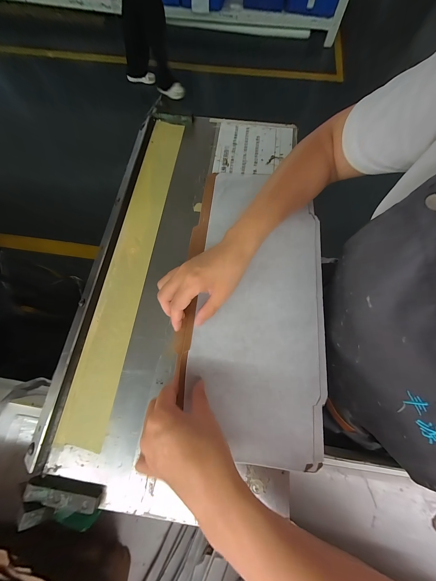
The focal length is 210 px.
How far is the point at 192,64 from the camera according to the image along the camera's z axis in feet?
4.991

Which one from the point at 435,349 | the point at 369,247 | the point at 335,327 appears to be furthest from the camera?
the point at 335,327

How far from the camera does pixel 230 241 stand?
0.277 metres

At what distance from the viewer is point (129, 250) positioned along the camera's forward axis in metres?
0.340

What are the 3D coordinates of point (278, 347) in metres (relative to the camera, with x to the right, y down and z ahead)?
(0.083, 0.078, 0.294)

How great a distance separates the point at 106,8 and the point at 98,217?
61.86 inches

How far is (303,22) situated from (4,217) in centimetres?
259.6

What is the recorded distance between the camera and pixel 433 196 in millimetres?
178

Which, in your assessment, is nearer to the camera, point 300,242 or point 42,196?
point 300,242

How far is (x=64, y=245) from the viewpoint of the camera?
122.6 cm

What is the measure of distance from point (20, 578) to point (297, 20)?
2.855 m

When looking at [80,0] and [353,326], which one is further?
[80,0]

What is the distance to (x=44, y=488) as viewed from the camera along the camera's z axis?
9.41 inches

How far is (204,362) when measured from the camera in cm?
28.5

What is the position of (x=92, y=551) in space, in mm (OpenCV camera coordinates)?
(-152, 315, 259)

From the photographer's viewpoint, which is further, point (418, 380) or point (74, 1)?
point (74, 1)

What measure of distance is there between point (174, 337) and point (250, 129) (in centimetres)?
41.9

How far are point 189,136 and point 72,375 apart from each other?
0.455 metres

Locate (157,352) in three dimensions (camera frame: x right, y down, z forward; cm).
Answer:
(-8.4, 8.7, 29.8)

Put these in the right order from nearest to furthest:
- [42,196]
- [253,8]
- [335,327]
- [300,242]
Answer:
[335,327]
[300,242]
[42,196]
[253,8]

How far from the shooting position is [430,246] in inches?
7.29

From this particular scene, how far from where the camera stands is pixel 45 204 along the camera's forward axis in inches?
53.90

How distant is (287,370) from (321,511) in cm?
25.0
